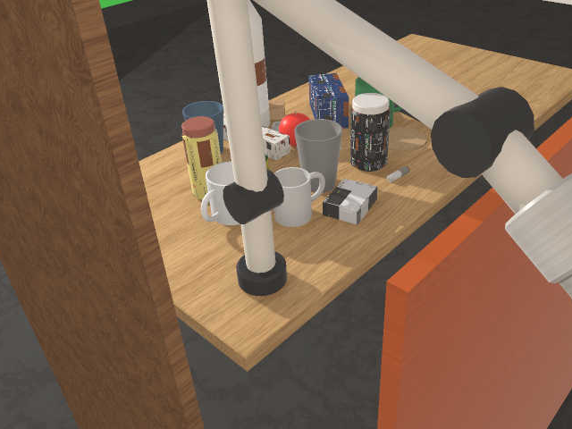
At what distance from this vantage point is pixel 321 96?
1193 millimetres

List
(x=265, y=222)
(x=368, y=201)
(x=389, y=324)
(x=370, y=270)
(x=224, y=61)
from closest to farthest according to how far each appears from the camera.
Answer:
(x=389, y=324) < (x=224, y=61) < (x=265, y=222) < (x=368, y=201) < (x=370, y=270)

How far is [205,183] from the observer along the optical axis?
0.998m

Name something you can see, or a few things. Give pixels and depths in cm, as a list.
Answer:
- coaster (406, 138): 116.7 cm
- block (277, 110): 127.1 cm
- jar (369, 131): 102.1 cm
- box (329, 98): 118.5 cm

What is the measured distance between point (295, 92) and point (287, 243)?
60.9cm

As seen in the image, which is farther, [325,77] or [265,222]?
[325,77]

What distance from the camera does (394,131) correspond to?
119.6cm

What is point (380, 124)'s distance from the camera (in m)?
1.015

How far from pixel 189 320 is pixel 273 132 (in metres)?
0.485

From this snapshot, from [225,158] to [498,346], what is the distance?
65.7 centimetres

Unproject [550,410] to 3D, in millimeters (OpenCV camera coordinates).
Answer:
(693, 515, 1439)

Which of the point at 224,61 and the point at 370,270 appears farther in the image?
the point at 370,270

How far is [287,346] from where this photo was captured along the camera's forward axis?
72.89 inches

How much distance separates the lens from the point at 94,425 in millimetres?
1165

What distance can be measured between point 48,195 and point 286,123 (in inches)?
23.38

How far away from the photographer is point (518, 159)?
414 mm

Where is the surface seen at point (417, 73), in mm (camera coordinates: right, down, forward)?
(108, -116, 454)

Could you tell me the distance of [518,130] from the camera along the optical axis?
0.429m
